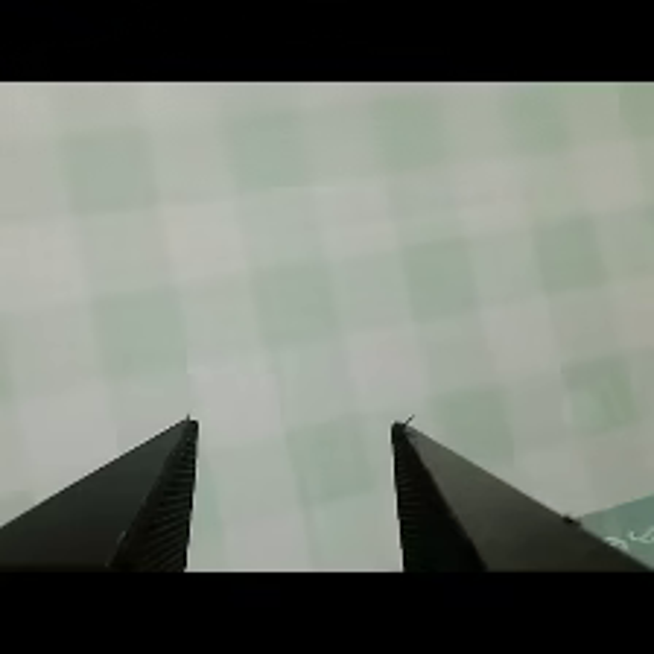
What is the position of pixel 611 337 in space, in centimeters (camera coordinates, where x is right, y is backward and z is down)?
(16.7, -38.1, -0.1)

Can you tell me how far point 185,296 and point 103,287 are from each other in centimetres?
3.7

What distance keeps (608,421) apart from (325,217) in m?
0.186

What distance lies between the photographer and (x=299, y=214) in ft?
1.137

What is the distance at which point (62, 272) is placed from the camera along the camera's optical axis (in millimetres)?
318

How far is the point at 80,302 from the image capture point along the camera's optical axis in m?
0.319

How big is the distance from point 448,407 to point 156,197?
177 mm

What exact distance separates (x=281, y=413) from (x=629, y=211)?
226 mm

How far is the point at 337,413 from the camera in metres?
0.341

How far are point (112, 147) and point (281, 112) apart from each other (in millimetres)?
84

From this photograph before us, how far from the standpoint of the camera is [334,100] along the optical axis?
35.6 centimetres

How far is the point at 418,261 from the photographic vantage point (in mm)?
359

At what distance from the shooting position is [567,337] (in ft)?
1.228

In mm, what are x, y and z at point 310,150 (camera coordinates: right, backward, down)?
(3, -351, -94)

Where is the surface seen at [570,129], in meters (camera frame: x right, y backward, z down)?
(0.146, -0.386, -0.115)

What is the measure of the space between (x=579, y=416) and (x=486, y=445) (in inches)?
2.23

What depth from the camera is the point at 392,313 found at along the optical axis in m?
0.352

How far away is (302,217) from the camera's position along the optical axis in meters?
0.347
